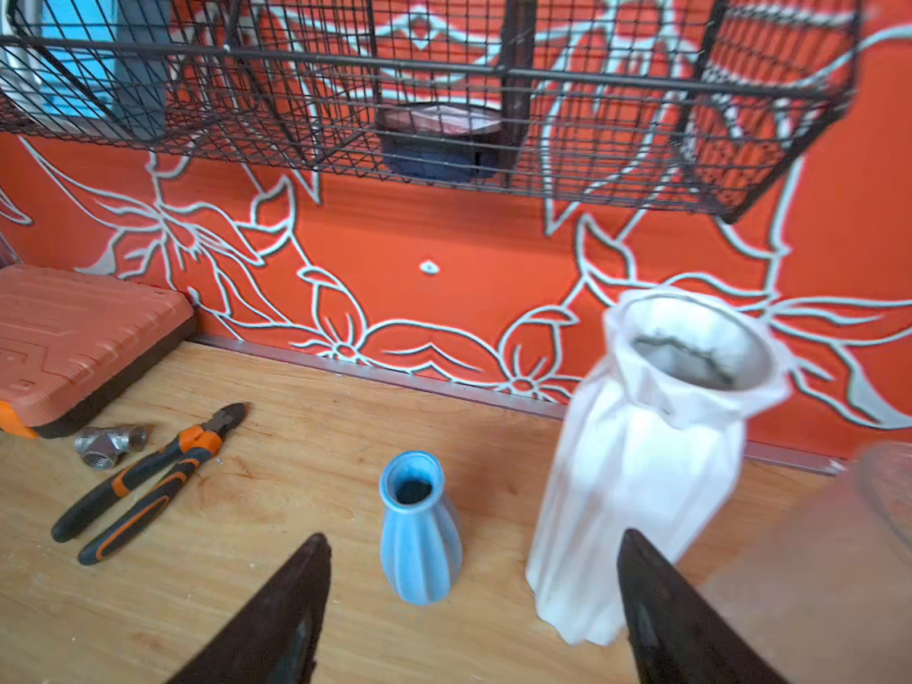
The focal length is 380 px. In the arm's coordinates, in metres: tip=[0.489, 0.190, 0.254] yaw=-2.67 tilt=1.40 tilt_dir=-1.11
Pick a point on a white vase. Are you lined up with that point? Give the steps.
White vase: pixel (652, 463)
Where the gripper would land if lowered vertically: below the picture
Gap right in the picture ≈ 0.074 m
Gap up in the picture ≈ 0.053 m
Picture right, in the arm's axes = (cos(yaw), sin(yaw)) = (cos(-2.67), sin(-2.67)) = (-0.891, -0.454)
Picture up, in the arm's axes = (-sin(yaw), cos(yaw)) = (0.454, -0.891)
Move = gap right · picture right + gap up · picture up = 0.074 · (-0.891, -0.454) + 0.053 · (0.454, -0.891) = (-0.042, -0.081) m
New position = tip + move = (0.489, 0.190) + (-0.042, -0.081) = (0.447, 0.109) m
Length of the move = √((-0.042)² + (-0.081)²) = 0.091 m
Lined up (within 0.02 m)? 0.091 ≥ 0.02, so no
